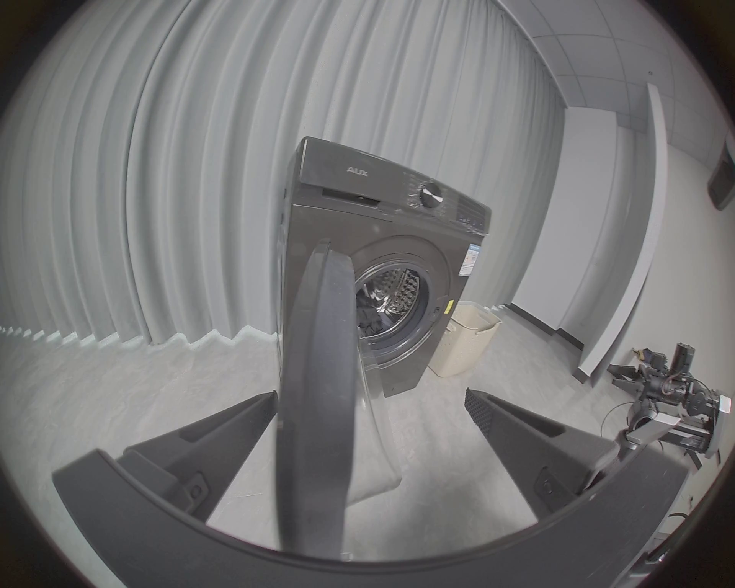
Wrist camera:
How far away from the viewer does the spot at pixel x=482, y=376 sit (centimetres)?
106.7 centimetres

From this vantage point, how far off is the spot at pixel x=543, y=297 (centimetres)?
191.6 centimetres

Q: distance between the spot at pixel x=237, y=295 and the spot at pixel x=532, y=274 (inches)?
116.0 inches

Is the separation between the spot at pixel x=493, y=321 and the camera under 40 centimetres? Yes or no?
no

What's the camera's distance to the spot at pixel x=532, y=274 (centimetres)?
203.0 centimetres

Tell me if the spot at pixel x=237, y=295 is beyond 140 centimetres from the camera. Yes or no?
no

